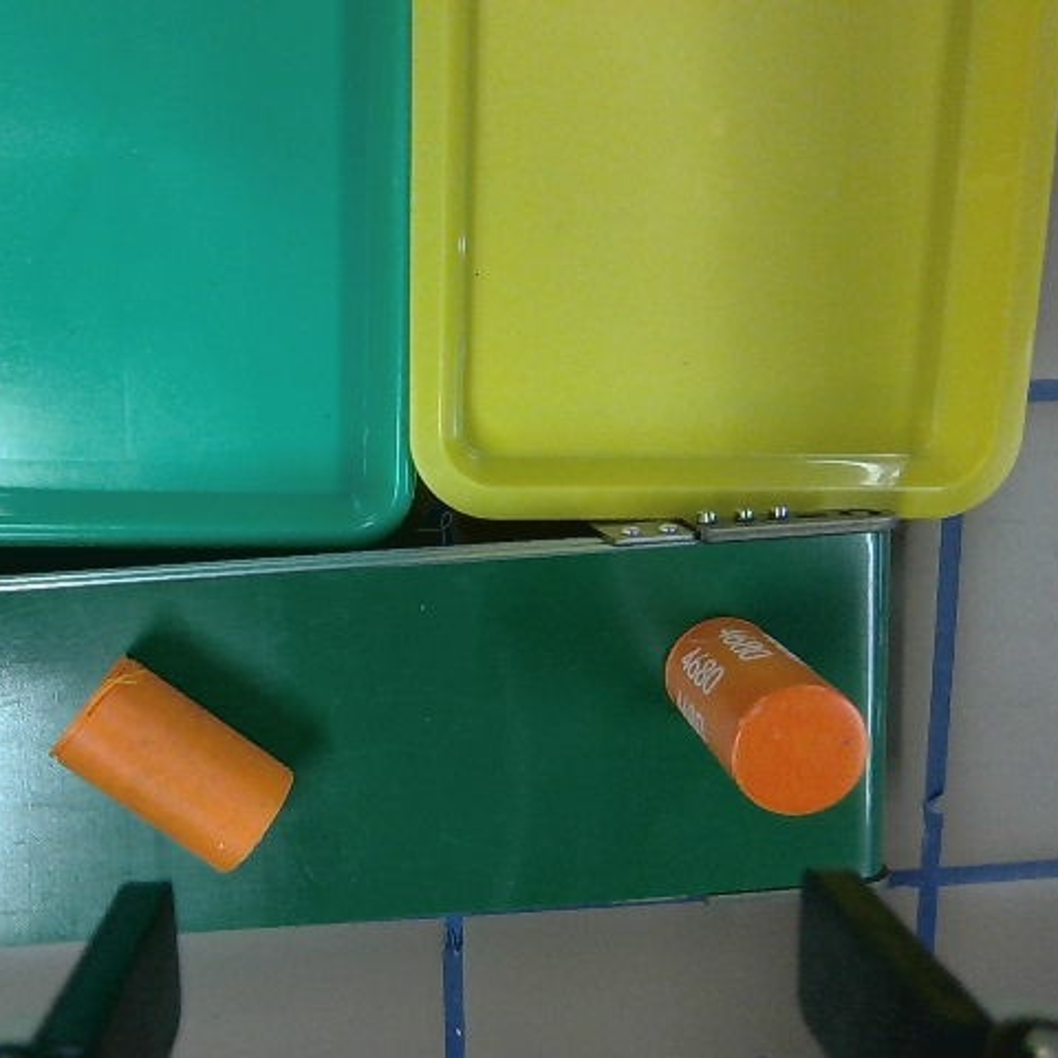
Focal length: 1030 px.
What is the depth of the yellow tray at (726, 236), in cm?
43.3
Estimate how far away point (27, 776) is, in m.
0.409
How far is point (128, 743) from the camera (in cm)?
37.9
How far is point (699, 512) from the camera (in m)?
0.412
